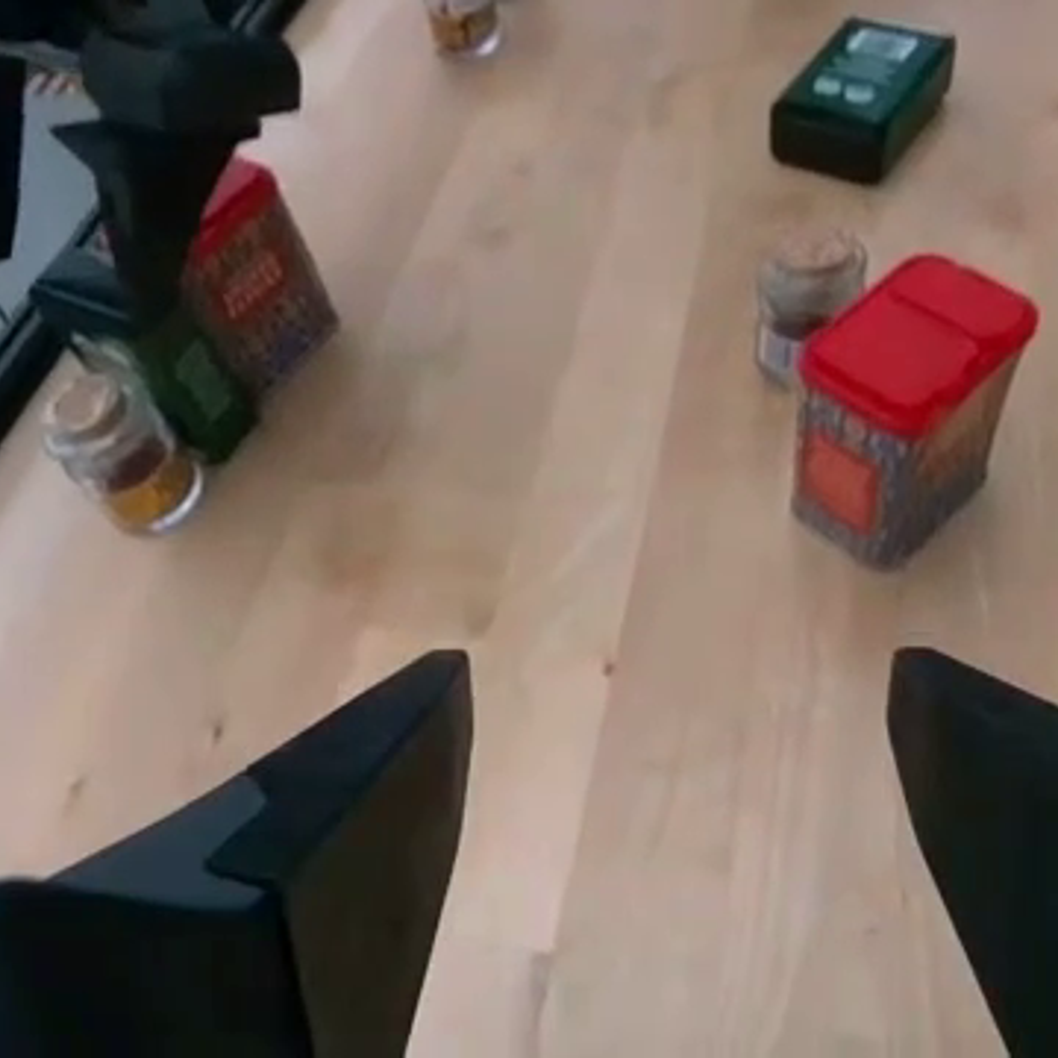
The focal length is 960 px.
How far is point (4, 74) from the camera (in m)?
0.329
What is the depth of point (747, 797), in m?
0.291
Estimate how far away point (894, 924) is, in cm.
26.5
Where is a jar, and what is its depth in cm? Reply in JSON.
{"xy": [110, 439], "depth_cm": 35.1}
